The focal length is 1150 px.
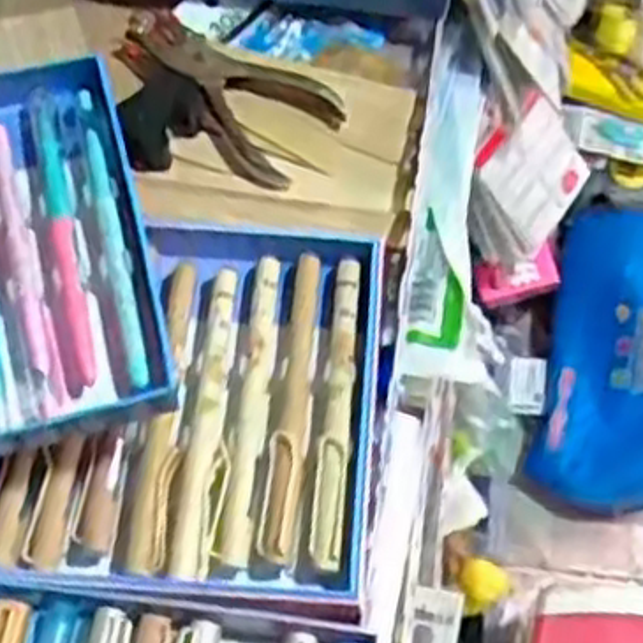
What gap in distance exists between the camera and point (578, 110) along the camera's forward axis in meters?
1.332

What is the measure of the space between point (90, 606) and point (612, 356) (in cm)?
94.2

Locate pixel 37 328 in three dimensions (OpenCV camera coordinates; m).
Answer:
(-0.113, 0.003, 0.457)

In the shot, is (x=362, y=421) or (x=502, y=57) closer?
(x=362, y=421)

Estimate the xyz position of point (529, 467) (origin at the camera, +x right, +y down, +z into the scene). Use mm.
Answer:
(230, 161, 1295)

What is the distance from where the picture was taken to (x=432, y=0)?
614 mm

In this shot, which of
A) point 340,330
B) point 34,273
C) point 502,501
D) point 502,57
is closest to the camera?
point 34,273

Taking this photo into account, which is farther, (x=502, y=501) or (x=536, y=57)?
(x=502, y=501)

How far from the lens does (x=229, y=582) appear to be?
18.28 inches

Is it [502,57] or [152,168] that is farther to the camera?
[502,57]

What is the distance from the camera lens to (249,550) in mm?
470

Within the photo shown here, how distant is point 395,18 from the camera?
2.057 ft

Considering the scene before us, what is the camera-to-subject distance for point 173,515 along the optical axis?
1.576 feet

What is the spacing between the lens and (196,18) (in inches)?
24.70

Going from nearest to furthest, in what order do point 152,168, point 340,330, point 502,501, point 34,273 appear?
1. point 34,273
2. point 340,330
3. point 152,168
4. point 502,501

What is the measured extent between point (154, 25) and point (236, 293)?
17.5 cm

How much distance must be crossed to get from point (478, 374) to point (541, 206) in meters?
0.318

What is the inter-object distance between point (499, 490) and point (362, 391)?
78.5cm

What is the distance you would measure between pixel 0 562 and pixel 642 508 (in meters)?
0.961

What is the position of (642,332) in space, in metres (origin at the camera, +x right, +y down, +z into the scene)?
(0.354, 0.011, 1.283)

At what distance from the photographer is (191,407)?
0.499 meters

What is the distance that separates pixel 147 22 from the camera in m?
0.607

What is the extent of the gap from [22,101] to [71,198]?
5.4 centimetres
